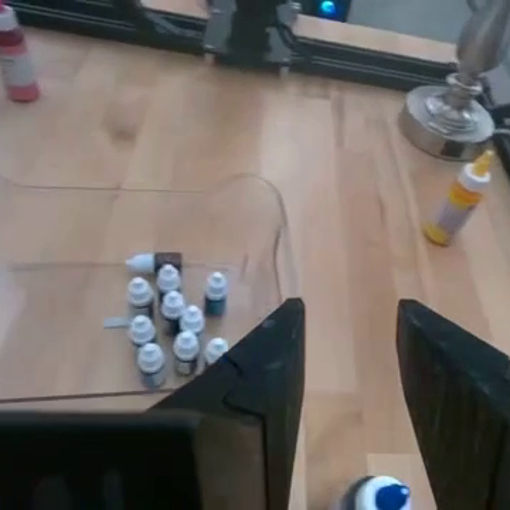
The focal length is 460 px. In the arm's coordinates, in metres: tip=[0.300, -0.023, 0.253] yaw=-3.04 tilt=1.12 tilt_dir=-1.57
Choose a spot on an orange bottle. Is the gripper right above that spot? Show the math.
Orange bottle: at (456, 203)
Going straight down, the gripper lands: below the image
Offset right in the image ≈ 0.179 m
Offset up in the image ≈ 0.298 m
Image right, in the arm's axes = (cos(yaw), sin(yaw)) = (cos(-3.04), sin(-3.04)) = (-0.995, -0.101)
Image up, in the arm's axes = (-sin(yaw), cos(yaw)) = (0.101, -0.995)
Move = offset right × image right + offset up × image up = 0.179 × (-0.995, -0.101) + 0.298 × (0.101, -0.995) = (-0.148, -0.315) m
New position = tip + move = (0.300, -0.023) + (-0.148, -0.315) = (0.152, -0.338) m
Distance to move = √((-0.148)² + (-0.315)²) = 0.348 m
Lined up (within 0.02 m)? 0.348 ≥ 0.02, so no
